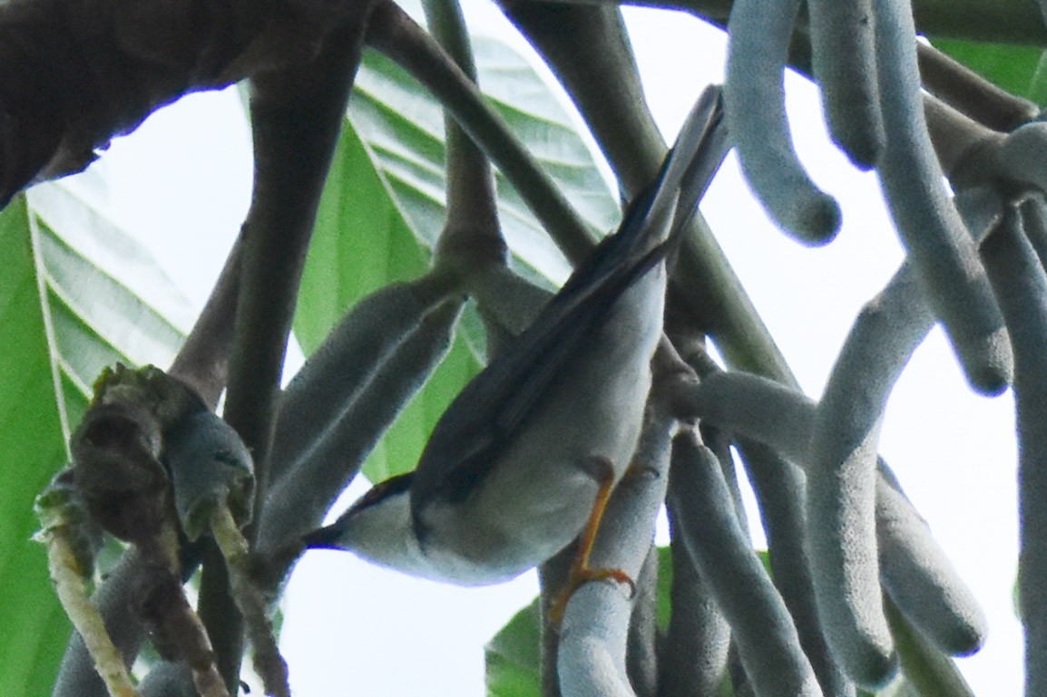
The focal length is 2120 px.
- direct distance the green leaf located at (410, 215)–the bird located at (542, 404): 7.0 inches
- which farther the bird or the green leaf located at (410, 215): the green leaf
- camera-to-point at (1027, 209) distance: 13.2 inches
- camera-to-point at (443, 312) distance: 16.5 inches
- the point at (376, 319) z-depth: 15.8 inches
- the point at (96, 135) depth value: 14.5 inches
